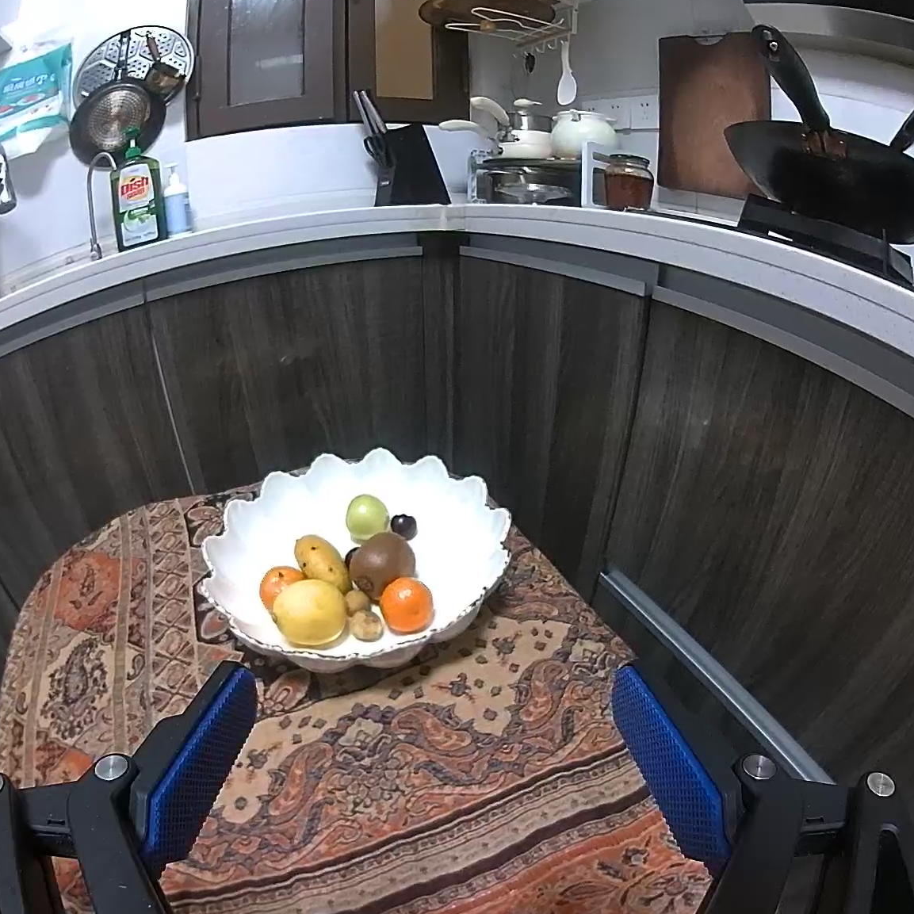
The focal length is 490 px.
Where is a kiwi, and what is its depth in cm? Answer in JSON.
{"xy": [384, 565], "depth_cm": 42.3}
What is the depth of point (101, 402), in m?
0.547
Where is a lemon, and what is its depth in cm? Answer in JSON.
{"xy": [310, 613], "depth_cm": 37.6}
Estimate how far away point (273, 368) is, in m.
0.648
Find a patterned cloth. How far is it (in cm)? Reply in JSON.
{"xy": [427, 775], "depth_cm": 31.6}
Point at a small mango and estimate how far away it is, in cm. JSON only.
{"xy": [322, 561], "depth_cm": 43.5}
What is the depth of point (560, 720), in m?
0.346
